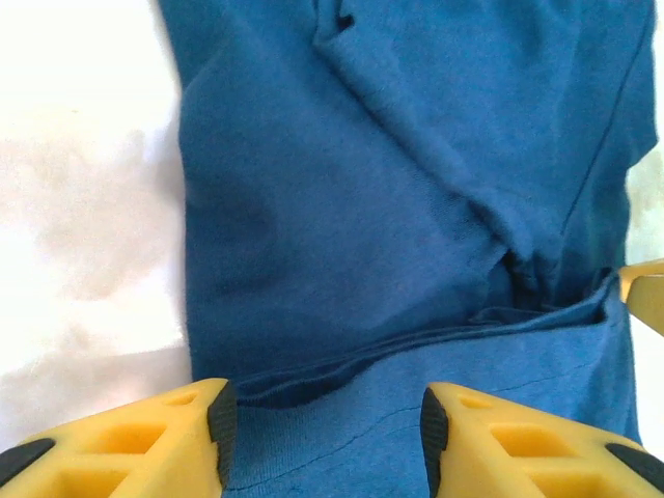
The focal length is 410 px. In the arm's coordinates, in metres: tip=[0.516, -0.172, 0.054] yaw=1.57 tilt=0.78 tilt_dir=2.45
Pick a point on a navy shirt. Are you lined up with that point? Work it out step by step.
Navy shirt: pixel (415, 208)
Going straight down, the gripper lands at: (283, 383)
Gap right in the image ≈ 0.044 m
Gap up in the image ≈ 0.054 m
Image right, in the arm's axes = (cos(yaw), sin(yaw)) = (cos(1.57), sin(1.57)) = (0.001, 1.000)
Image up, in the arm's axes = (-sin(yaw), cos(yaw)) = (-1.000, 0.001)
Move = gap right × image right + gap up × image up = 0.044 × (0.001, 1.000) + 0.054 × (-1.000, 0.001) = (-0.054, 0.044) m
Goal = tip + move = (0.516, -0.172) + (-0.054, 0.044) = (0.462, -0.128) m
Distance to move = √((-0.054)² + 0.044²) = 0.070 m
Lined up (within 0.02 m)? 0.070 ≥ 0.02, so no
